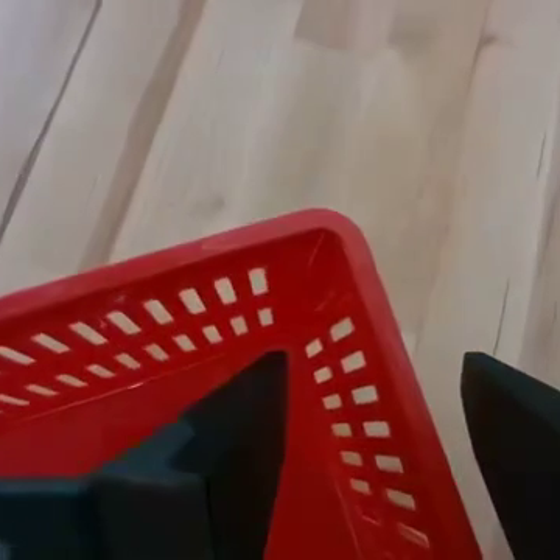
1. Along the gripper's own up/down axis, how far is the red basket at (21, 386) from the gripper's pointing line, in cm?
down 2.4
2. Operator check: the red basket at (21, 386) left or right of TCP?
left
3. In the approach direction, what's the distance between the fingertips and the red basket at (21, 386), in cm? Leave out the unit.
3.3
